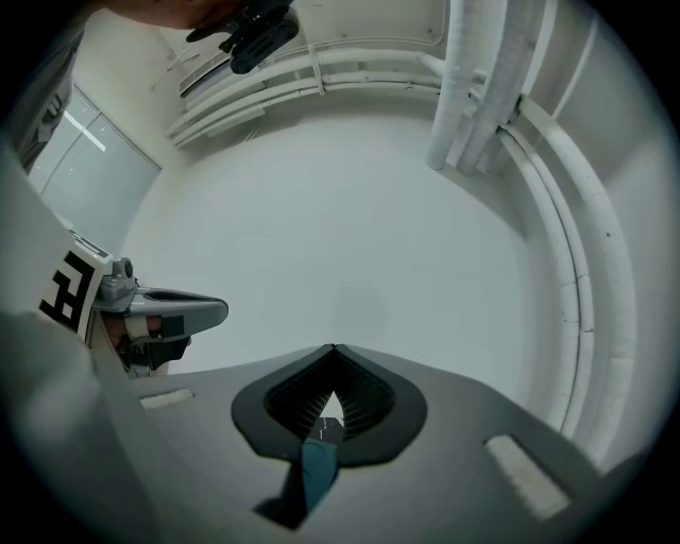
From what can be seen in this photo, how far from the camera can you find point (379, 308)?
0.591 metres

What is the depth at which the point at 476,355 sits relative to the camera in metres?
0.472

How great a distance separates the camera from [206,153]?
1327mm

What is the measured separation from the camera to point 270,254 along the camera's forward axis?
2.401ft

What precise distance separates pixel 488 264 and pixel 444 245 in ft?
0.751

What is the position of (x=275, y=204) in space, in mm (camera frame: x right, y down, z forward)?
(-354, -351, 825)

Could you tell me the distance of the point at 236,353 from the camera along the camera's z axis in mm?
612

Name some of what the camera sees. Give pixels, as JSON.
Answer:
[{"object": "box", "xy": [316, 470]}]

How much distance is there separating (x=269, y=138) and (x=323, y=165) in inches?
30.00

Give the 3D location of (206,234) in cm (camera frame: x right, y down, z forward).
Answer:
(-86.6, -21.8, 86.2)

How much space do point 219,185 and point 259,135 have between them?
2.158ft

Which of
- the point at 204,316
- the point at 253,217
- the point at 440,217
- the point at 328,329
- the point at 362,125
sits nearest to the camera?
the point at 204,316

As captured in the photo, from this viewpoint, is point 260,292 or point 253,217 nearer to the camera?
point 260,292

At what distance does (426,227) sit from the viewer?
65.9 cm

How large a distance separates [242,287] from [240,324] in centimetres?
17.6

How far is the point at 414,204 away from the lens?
70.2 cm

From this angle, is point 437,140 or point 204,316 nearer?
point 204,316

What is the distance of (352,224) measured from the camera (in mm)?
714
